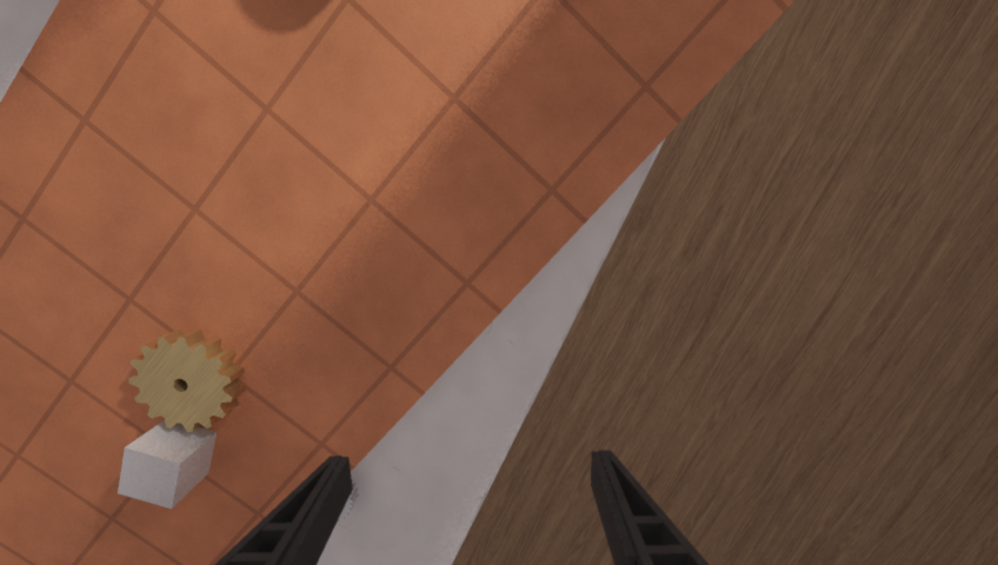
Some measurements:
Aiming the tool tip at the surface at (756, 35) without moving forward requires 11 cm right and 13 cm up.
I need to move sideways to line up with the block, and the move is 15 cm left.
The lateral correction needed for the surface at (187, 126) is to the left.
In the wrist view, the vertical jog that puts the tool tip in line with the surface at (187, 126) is 10 cm up.
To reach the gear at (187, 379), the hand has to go left.
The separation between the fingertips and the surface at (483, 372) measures 10 cm.
